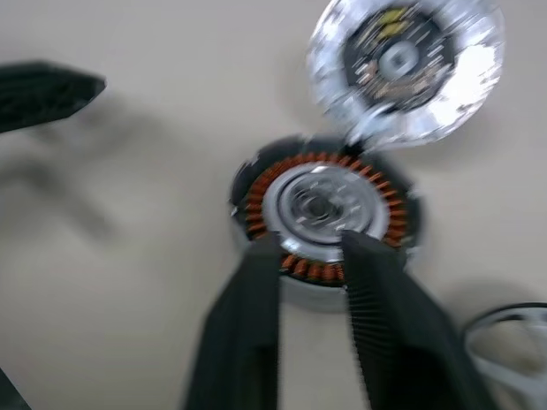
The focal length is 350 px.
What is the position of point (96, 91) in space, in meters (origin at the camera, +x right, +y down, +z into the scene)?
(-0.099, -0.064, 0.195)

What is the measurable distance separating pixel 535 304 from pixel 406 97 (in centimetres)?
11.2

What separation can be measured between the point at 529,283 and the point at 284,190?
4.87 inches

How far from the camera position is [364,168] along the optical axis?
188 millimetres

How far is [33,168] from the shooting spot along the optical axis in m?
0.218

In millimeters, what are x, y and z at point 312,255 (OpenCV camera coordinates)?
(17, 22, 154)

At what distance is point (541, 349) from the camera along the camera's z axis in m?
0.140

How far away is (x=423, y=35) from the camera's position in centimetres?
17.8

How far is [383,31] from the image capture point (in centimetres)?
18.1

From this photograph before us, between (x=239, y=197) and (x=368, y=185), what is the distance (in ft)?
0.216

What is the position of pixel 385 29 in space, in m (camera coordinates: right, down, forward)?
(0.058, -0.091, 0.180)

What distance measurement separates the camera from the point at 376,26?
0.180 m

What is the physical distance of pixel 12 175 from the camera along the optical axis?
214 mm

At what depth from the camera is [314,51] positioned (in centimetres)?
18.6

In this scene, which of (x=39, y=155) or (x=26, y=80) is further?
(x=39, y=155)

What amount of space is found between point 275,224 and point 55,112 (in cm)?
12.9

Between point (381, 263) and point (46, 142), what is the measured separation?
0.241 m

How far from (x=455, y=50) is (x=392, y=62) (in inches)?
1.19

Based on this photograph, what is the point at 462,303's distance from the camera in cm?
16.1

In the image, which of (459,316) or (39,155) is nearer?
(459,316)
